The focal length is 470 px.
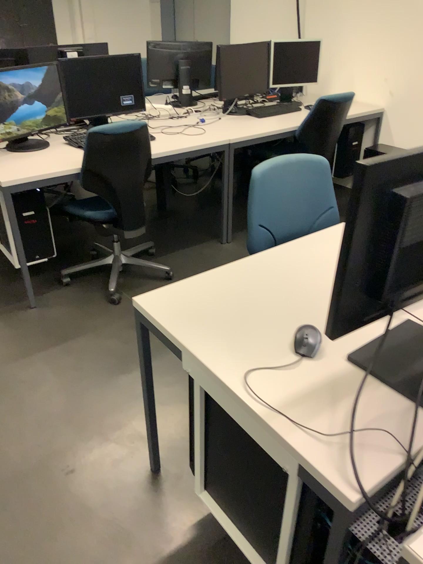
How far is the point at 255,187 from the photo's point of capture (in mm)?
1709

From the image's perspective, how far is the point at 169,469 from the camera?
66.8 inches

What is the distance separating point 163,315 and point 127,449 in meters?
0.76

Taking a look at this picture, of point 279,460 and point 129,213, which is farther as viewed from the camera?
point 129,213

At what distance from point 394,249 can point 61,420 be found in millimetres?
1540

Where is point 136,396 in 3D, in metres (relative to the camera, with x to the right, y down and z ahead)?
(-0.32, 0.52, 2.02)

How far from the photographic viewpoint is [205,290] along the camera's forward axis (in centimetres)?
138

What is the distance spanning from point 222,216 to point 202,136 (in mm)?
533

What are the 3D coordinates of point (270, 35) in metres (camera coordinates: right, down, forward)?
(0.57, -2.26, 4.40)

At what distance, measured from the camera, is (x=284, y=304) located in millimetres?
1319

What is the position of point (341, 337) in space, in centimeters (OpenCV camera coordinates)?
(33, 16, 119)

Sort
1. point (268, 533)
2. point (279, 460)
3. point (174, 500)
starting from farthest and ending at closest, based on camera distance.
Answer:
point (174, 500)
point (268, 533)
point (279, 460)

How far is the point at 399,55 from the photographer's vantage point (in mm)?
3564

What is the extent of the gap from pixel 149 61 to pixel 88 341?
2528 millimetres

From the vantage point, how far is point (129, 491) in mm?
1622

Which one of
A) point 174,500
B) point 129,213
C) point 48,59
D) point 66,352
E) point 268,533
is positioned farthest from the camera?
point 48,59

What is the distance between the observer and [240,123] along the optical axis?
336 centimetres

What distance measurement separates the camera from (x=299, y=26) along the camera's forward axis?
4.20 meters

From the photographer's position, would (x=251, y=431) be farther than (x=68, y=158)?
No

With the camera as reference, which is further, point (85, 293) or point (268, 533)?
point (85, 293)

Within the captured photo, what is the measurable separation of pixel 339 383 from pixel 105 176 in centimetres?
179

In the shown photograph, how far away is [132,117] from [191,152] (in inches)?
25.8

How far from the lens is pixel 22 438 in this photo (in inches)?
71.7
